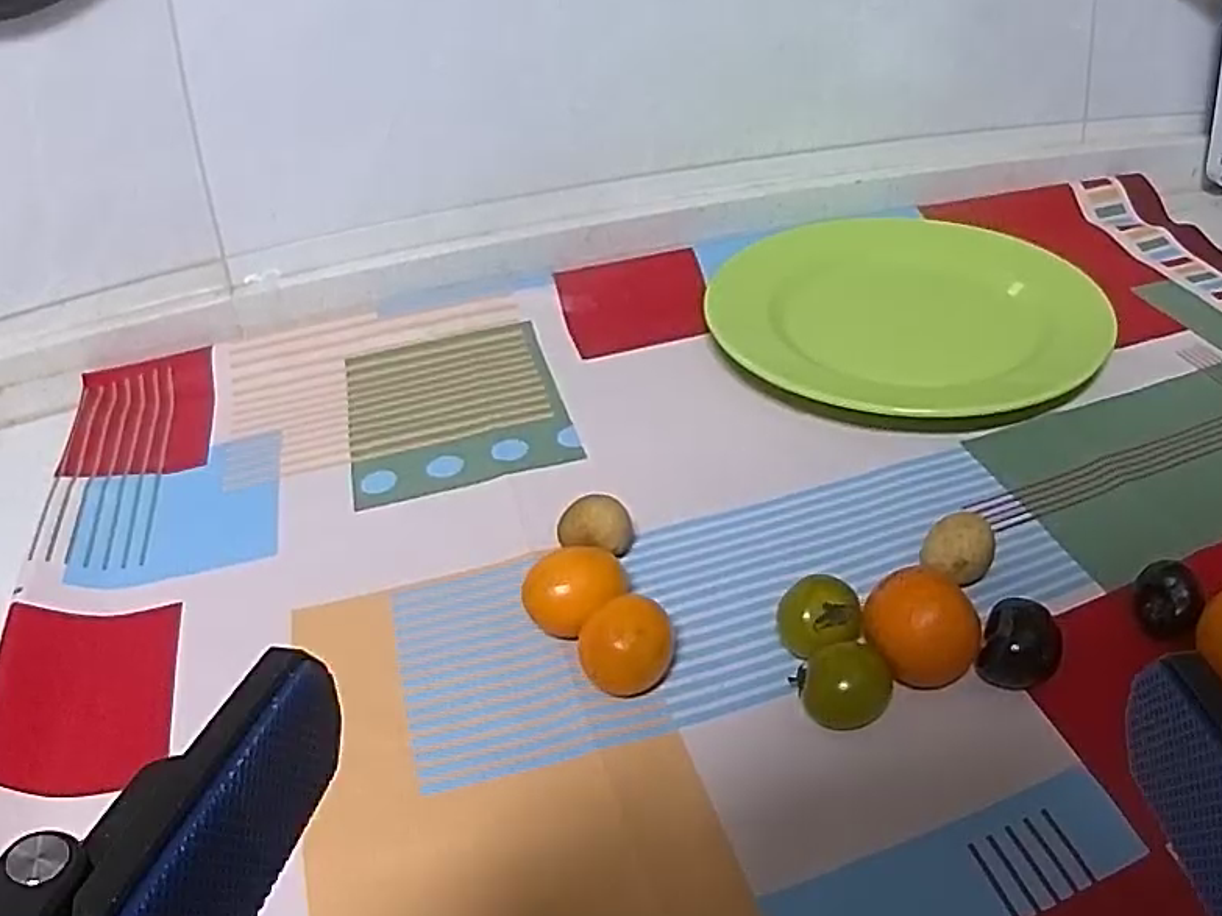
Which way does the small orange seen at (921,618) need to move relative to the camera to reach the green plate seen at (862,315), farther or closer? Farther.
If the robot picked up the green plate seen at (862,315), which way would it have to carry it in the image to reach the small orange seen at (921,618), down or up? Down.
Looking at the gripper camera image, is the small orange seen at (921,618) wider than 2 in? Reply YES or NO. NO.
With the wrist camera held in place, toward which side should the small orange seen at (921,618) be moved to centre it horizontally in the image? Left.
